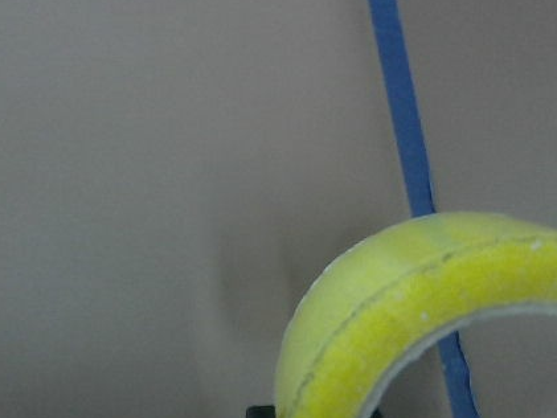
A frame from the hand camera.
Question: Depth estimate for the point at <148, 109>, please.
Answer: 22.0 cm.

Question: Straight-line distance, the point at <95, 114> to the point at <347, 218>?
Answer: That's roughly 9.8 cm.

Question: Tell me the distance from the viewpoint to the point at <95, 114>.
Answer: The depth is 21.8 cm.

